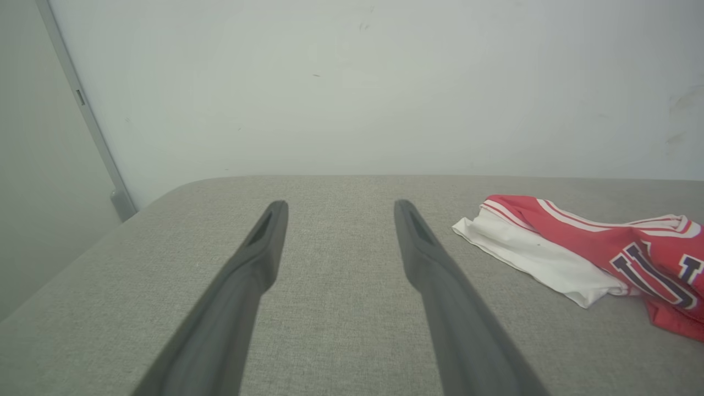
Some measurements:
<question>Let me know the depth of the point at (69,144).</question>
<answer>The camera is 63.1cm from the point at (69,144).</answer>
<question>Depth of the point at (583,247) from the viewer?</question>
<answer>Close to 24.8cm.</answer>
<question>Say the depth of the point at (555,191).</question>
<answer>Estimated at 40.8cm.</answer>
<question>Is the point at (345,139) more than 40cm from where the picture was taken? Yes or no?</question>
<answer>Yes.</answer>
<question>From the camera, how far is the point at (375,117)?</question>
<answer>About 63.7cm.</answer>
